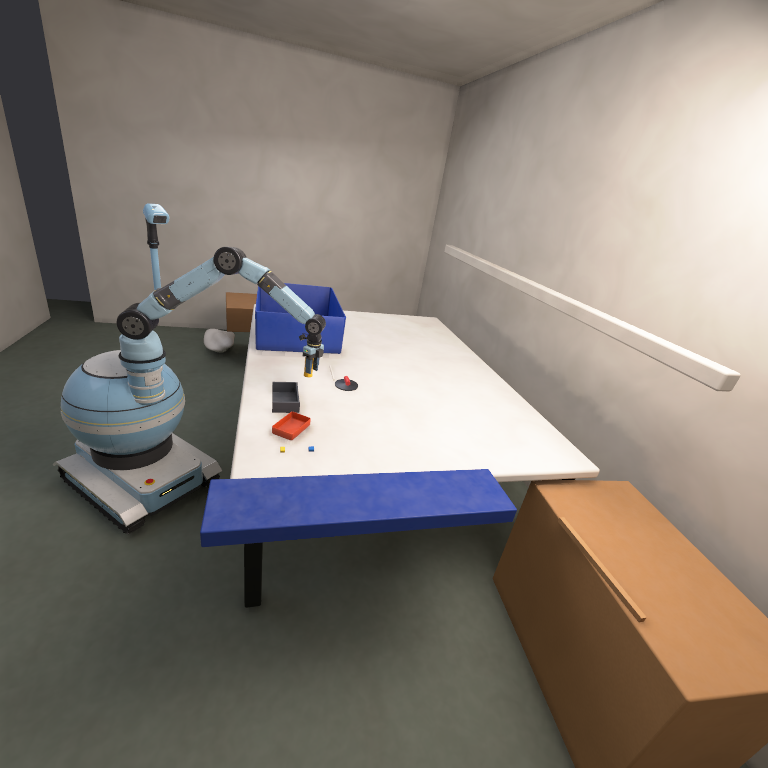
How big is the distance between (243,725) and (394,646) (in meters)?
0.609

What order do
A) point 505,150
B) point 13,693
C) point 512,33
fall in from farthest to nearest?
point 505,150, point 512,33, point 13,693

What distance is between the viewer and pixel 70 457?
2166 mm

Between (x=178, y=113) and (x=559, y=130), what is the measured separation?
10.345ft

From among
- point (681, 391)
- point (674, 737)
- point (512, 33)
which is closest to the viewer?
point (674, 737)

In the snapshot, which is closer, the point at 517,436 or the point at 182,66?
the point at 517,436

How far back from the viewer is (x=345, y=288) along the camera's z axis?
180.21 inches

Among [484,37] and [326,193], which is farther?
[326,193]

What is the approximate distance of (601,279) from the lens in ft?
7.185

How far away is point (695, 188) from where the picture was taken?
5.626 ft

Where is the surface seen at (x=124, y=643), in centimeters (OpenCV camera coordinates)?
(-98.8, 98.8, 153.2)

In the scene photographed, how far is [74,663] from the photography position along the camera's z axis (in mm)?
1450

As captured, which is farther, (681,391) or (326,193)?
(326,193)

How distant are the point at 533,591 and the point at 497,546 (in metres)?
0.552

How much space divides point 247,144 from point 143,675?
4.010 meters

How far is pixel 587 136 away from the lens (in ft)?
7.587

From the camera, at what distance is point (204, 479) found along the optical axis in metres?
2.280

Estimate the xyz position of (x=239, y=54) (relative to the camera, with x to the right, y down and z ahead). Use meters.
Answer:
(-1.230, -2.805, 3.425)

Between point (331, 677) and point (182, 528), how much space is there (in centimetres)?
103.7

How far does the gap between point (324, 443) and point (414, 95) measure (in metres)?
3.780

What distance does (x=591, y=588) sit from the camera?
1372mm

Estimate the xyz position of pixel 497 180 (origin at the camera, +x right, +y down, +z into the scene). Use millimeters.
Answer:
(911, -1633, 3227)

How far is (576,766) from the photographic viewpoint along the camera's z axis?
138.8 centimetres
